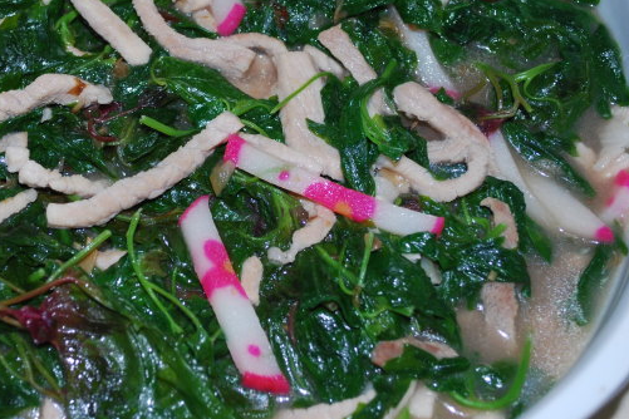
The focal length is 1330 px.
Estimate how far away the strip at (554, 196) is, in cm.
37.0
